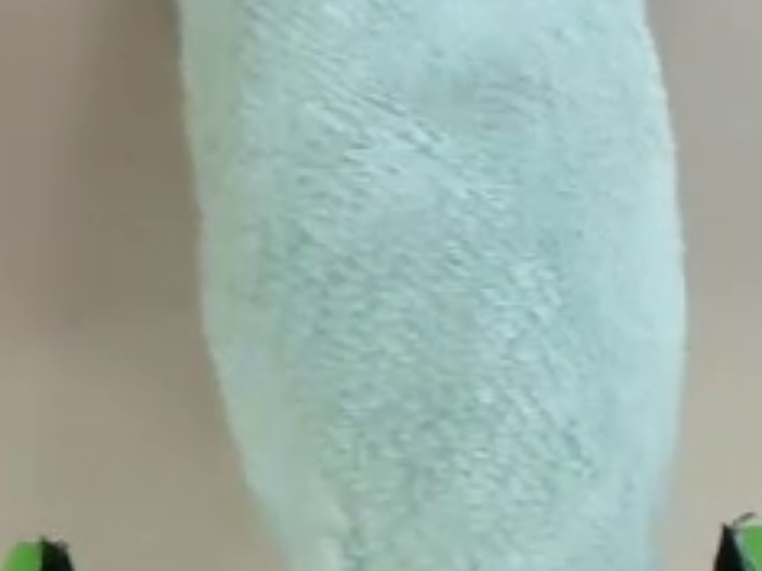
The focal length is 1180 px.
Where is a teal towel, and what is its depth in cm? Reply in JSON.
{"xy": [445, 300], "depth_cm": 13.1}
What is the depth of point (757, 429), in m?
0.312
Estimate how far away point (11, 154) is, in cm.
26.3
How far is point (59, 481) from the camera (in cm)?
29.9
